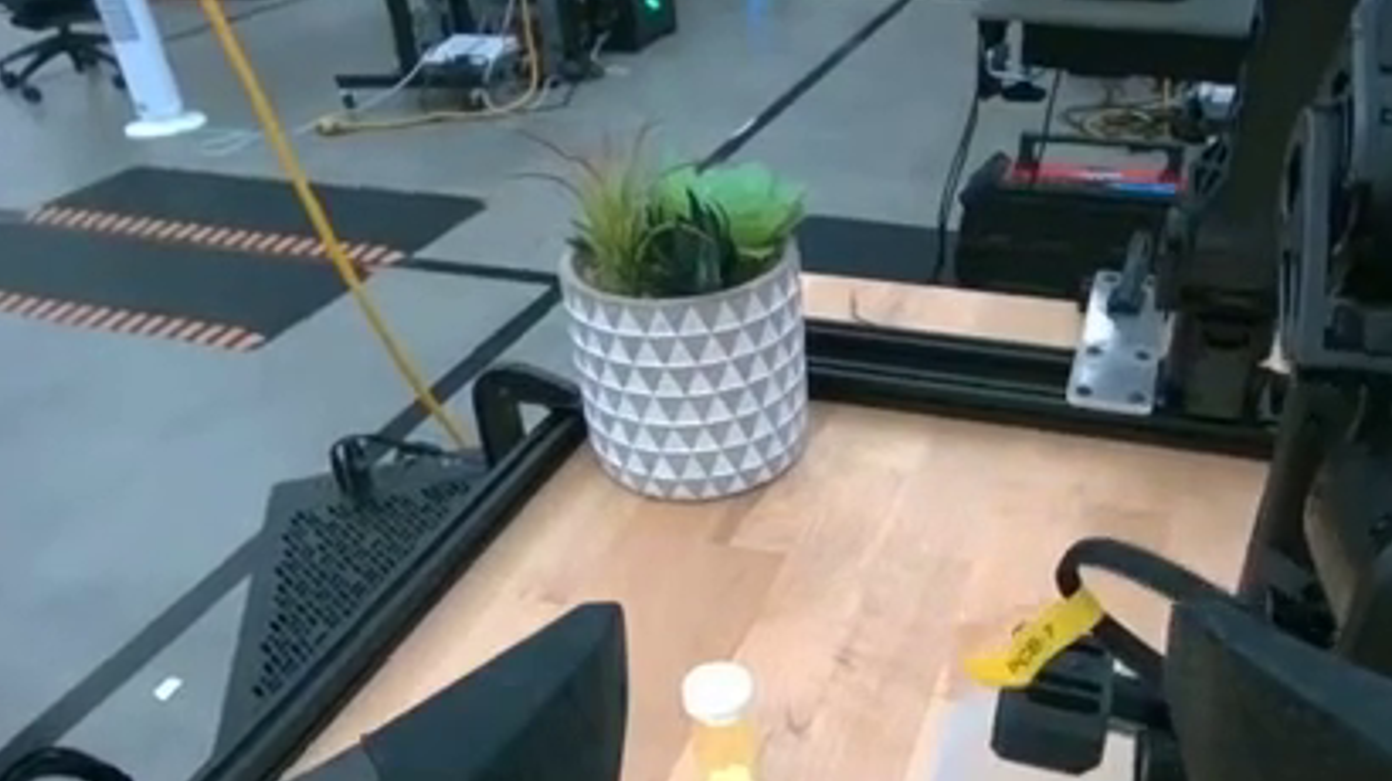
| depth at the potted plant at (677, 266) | 0.553 metres |
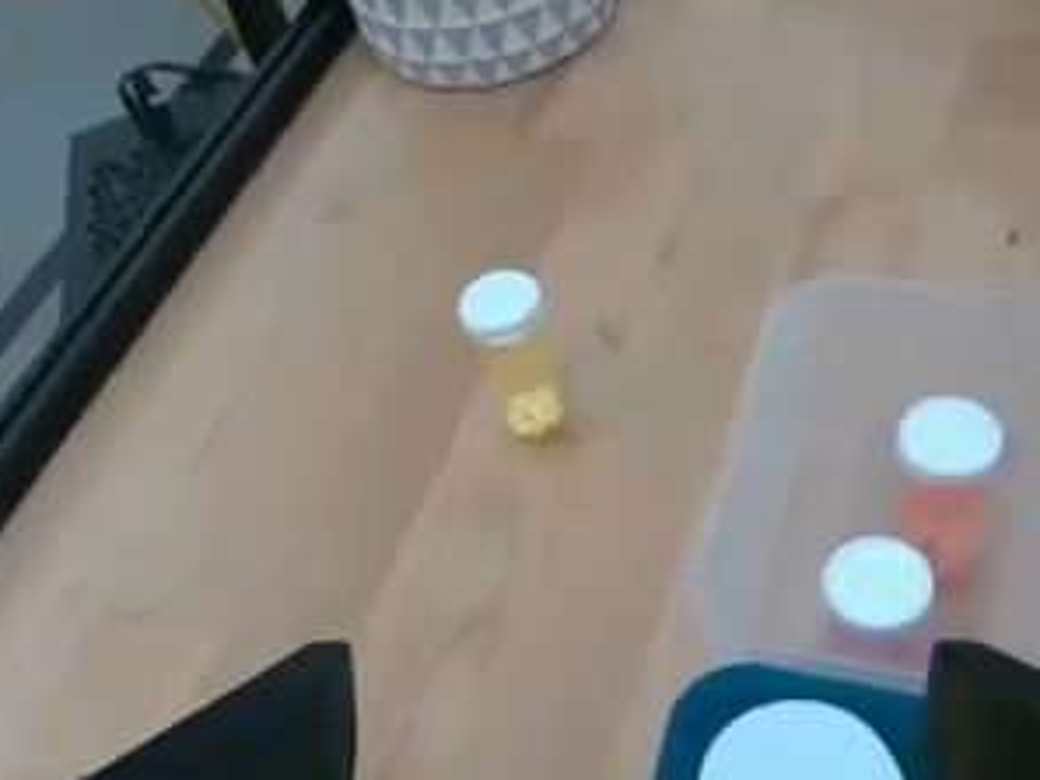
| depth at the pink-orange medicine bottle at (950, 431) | 0.297 metres |
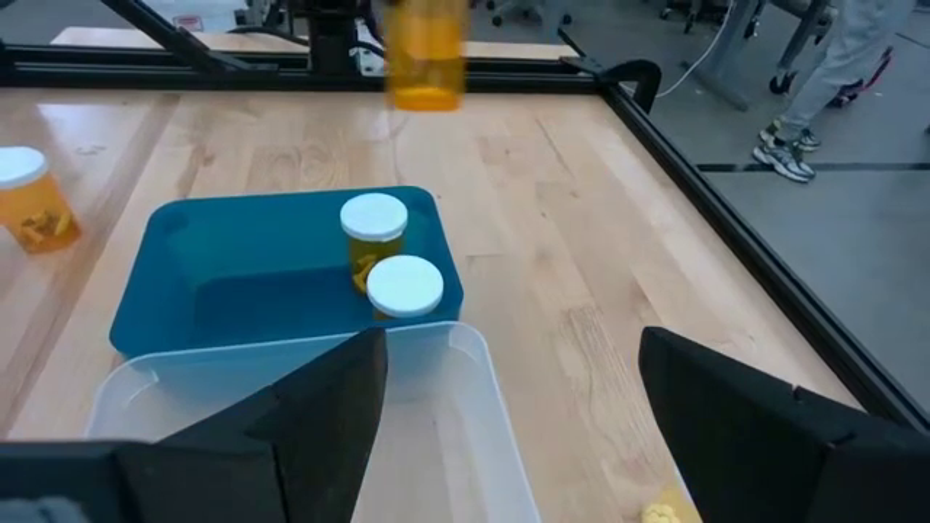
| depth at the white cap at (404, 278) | 0.279 metres |
